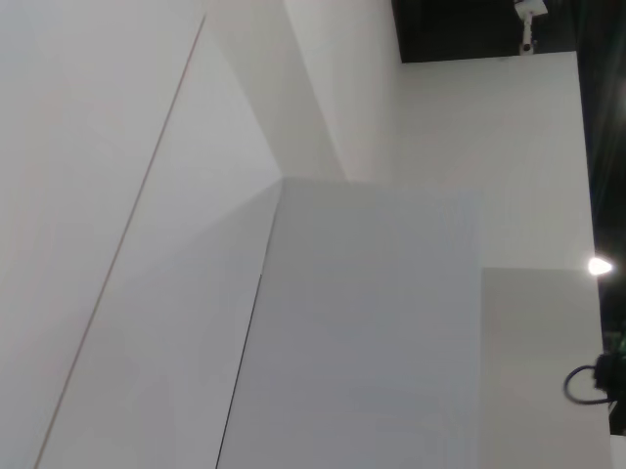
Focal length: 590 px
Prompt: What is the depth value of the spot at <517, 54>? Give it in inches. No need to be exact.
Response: 103 in.

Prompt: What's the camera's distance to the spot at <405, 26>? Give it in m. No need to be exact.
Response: 2.64 m.

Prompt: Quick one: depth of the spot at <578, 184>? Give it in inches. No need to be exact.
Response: 87 in.

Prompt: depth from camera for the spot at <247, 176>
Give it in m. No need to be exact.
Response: 1.05 m.

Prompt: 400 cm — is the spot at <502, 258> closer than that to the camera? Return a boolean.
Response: True

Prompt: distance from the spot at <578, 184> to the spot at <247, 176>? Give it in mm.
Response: 1611 mm.

